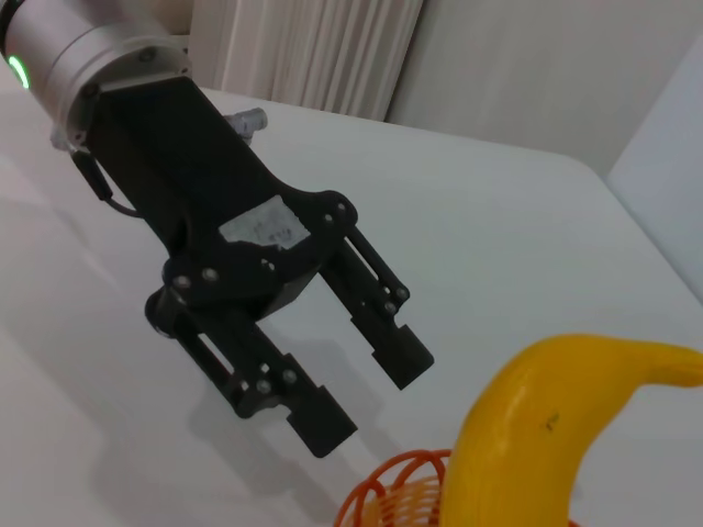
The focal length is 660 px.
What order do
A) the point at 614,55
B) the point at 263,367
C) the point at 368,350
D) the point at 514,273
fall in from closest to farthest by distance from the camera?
1. the point at 263,367
2. the point at 368,350
3. the point at 514,273
4. the point at 614,55

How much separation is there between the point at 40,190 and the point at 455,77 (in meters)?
1.101

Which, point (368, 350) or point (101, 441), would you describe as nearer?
point (101, 441)

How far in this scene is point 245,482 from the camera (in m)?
0.287

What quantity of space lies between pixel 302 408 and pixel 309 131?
37.7 cm

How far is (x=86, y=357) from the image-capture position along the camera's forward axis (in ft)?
1.031

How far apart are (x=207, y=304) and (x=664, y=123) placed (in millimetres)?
517

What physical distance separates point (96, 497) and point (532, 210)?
40.2 cm

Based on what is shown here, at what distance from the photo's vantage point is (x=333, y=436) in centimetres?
20.6

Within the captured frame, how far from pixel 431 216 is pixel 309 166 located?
3.93 inches

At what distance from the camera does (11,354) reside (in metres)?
0.304

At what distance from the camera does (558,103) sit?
1.005 metres

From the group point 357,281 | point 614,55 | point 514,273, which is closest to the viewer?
point 357,281

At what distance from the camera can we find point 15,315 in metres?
0.322

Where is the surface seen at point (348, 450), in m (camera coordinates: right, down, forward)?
(-0.005, 0.088, 0.316)

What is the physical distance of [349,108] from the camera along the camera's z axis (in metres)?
1.675

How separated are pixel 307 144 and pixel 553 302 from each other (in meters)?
0.224

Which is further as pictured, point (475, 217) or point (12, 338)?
point (475, 217)

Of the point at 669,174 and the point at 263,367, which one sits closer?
the point at 263,367

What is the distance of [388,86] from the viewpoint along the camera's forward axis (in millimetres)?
1655

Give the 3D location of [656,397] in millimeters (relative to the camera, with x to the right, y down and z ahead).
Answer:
(182, 82, 410)

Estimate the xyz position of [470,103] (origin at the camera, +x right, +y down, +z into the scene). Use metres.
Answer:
(0.218, -0.313, 1.296)

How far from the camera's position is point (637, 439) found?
1.240ft
